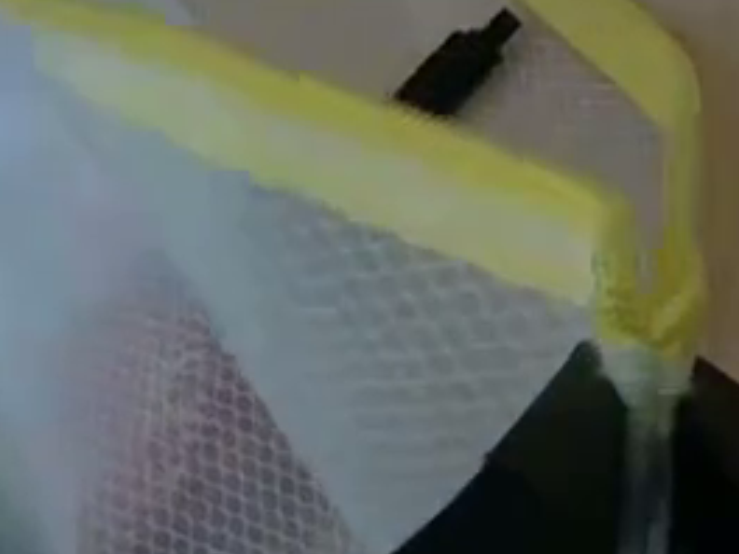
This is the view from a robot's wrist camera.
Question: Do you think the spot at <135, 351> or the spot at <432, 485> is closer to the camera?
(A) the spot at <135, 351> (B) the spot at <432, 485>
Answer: B

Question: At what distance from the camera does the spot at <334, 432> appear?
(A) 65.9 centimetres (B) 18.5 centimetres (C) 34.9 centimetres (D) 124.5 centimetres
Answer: B

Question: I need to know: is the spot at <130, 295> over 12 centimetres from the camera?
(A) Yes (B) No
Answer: A

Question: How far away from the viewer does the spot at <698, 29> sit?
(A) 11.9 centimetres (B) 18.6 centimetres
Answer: B

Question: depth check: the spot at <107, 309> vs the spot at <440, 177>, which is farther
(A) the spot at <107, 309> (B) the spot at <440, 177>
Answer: A

